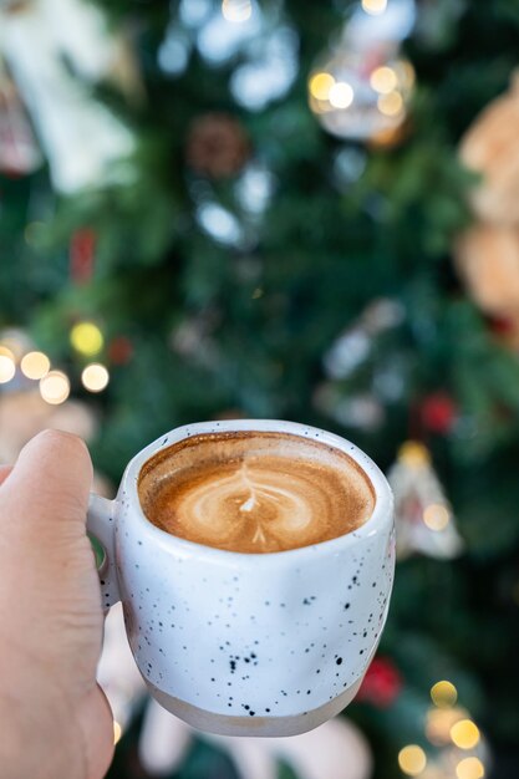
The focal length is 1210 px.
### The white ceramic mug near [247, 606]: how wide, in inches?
3.4

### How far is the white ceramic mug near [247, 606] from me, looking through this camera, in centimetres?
35.3

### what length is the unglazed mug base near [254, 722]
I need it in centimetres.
5.8

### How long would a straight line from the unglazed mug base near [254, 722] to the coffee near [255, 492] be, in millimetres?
75

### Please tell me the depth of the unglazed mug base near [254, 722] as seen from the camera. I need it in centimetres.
37.6

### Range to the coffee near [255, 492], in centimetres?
40.6

